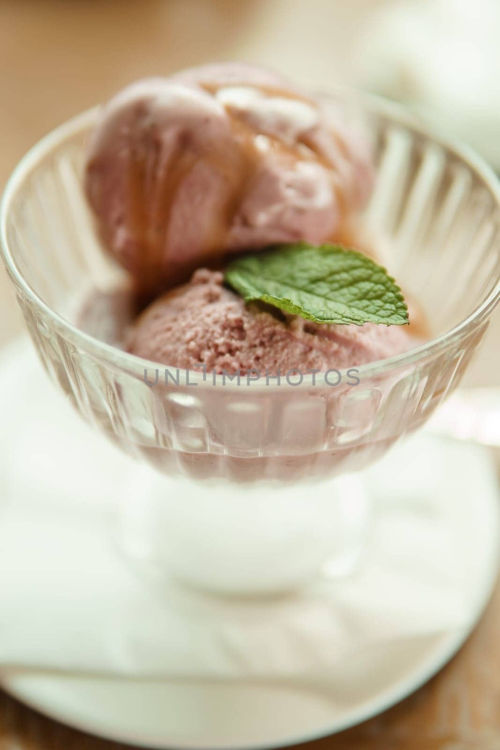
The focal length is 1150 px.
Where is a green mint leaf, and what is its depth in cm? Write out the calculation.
Location: (319, 284)
Edge pixels: (226, 268), (405, 302)
Size in pixels = sqrt((405 - 226)^2 + (302 - 268)^2) = 182 px
Physical size: about 3.4 cm
Depth = focal length * physical size / size in pixels = 1150 * 3.4 / 182 = 21.5 cm
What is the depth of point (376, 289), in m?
0.21
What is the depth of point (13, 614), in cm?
23.5
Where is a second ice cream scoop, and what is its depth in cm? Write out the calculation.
Location: (218, 169)
Edge pixels: (85, 187), (367, 149)
Size in pixels = sqrt((367 - 85)^2 + (187 - 149)^2) = 285 px
Physical size: about 5.5 cm
Depth = focal length * physical size / size in pixels = 1150 * 5.5 / 285 = 22.2 cm
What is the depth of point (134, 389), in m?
0.20
